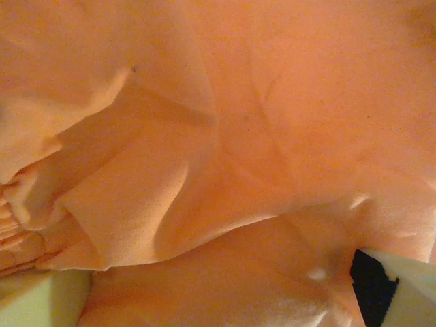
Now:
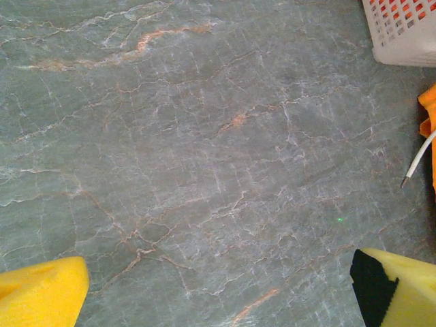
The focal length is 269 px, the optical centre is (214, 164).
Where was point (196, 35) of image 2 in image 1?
out of view
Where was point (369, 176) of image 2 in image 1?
out of view
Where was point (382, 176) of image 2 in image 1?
out of view
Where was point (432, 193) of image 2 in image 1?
out of view
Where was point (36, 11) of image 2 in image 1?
out of view
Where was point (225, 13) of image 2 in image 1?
out of view
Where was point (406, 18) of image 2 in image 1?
out of view
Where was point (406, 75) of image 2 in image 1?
out of view
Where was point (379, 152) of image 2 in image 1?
out of view
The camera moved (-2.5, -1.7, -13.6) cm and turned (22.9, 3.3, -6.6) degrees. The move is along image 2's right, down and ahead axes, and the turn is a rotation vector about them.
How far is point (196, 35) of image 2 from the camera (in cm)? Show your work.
Match in image 1: out of view, so can't triangulate
Estimated depth ≈ 26.6 cm
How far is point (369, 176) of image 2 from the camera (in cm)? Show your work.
Match in image 1: out of view, so can't triangulate
Estimated depth ≈ 33.0 cm
